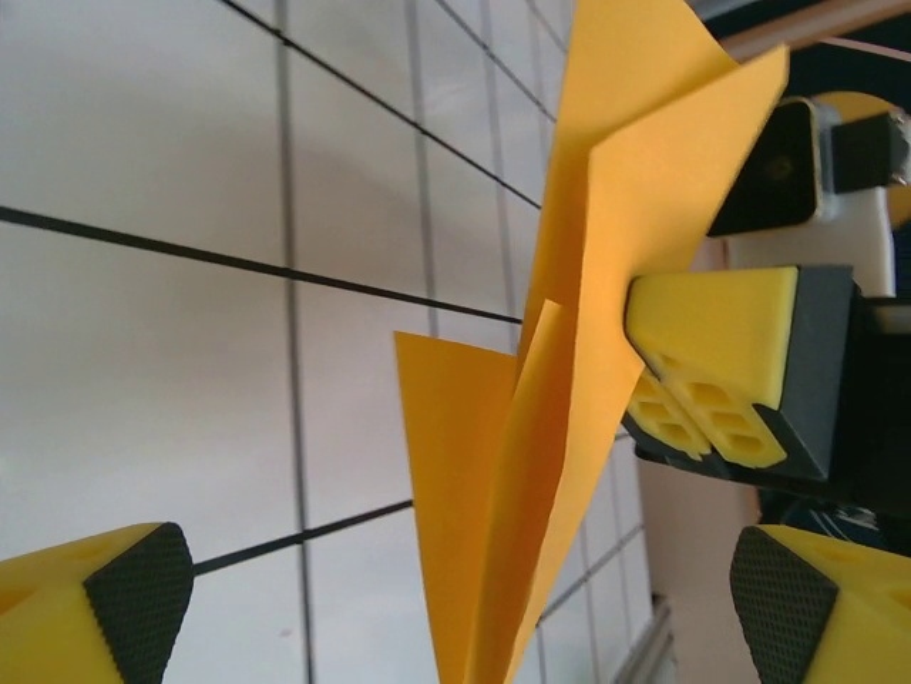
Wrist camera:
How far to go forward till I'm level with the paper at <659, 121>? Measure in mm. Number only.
79
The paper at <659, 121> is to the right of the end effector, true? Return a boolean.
True
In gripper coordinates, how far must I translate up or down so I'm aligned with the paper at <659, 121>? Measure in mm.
up by 60
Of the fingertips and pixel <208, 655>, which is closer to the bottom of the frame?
Pixel <208, 655>
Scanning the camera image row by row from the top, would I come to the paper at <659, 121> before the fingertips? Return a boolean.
True
